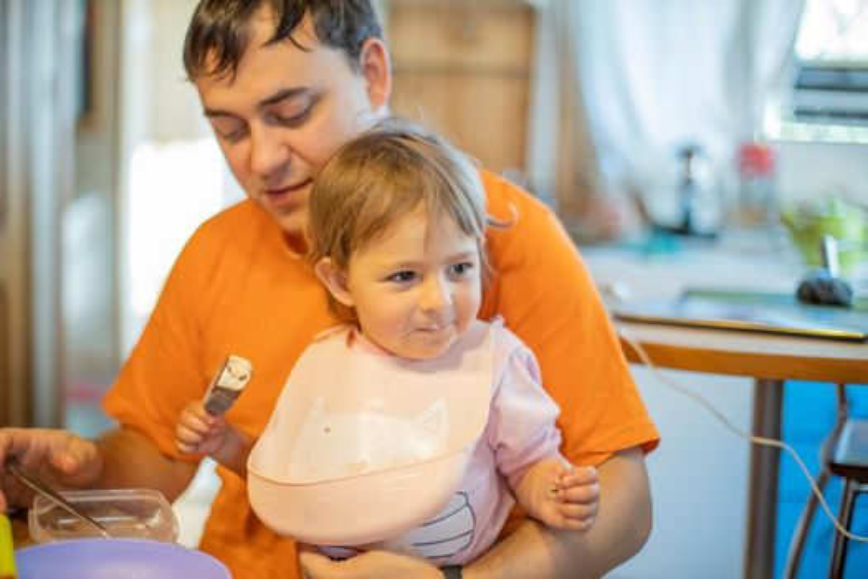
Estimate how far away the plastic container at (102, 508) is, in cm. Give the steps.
Edges: (26, 516), (175, 515)
Actual span ≈ 16.3 cm
Apparent span = √((175 − 26)² + (516 − 515)²) = 149 px
Focal length ≈ 1160 px
Distance = focal length × actual span ÷ apparent span = 1160 × 16.3 ÷ 149 = 126.9 cm
